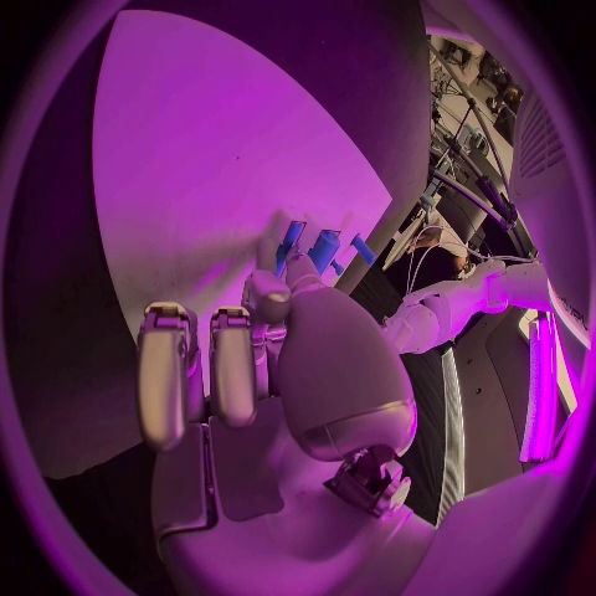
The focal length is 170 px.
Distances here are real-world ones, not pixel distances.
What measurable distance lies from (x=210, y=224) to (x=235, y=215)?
0.016 m

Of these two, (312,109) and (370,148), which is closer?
(312,109)

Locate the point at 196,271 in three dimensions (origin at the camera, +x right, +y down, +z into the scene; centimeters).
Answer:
(-6.4, -1.4, 10.0)

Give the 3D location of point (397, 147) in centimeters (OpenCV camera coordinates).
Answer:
(14.0, -16.1, 16.3)

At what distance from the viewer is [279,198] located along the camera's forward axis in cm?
10.8

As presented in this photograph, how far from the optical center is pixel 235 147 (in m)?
0.066

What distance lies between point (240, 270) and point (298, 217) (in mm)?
57

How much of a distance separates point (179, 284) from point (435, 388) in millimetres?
2745

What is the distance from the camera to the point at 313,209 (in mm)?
141

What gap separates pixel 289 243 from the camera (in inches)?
4.98

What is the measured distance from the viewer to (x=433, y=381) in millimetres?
1734

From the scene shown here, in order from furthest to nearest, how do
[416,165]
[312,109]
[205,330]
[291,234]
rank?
[416,165] > [205,330] > [291,234] > [312,109]

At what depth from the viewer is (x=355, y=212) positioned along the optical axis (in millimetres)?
200

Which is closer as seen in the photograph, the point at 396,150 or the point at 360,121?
the point at 360,121

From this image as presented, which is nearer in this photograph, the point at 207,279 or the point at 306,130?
the point at 306,130

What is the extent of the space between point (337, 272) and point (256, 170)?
0.186m

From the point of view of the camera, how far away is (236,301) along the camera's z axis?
15.6 cm

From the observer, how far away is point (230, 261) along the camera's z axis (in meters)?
0.117

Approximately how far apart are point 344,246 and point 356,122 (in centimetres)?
15.2

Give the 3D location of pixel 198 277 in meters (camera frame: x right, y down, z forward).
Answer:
(-0.066, -0.011, 0.104)

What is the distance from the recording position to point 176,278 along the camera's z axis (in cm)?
9.1

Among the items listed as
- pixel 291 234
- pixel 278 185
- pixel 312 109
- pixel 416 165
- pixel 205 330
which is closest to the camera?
pixel 312 109

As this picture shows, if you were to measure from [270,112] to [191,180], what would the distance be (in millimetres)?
47
